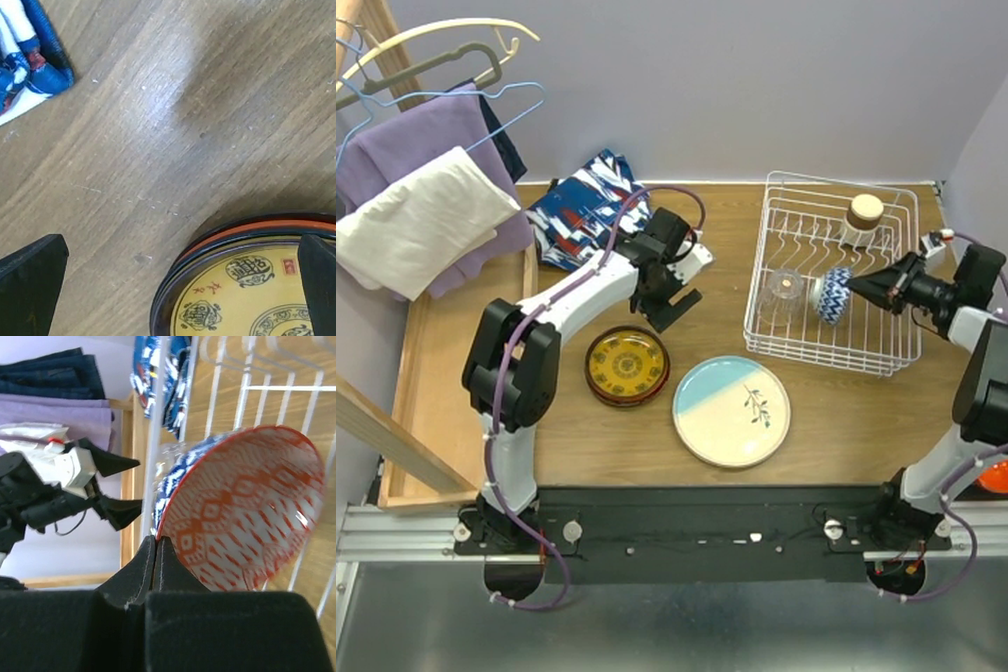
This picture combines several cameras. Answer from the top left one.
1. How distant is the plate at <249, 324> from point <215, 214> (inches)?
2.4
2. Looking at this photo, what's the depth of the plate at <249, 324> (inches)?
8.4
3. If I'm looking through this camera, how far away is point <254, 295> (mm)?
204
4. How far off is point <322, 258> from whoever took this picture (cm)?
11.7
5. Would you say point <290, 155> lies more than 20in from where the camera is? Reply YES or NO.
NO
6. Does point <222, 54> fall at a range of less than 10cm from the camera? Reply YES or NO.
NO
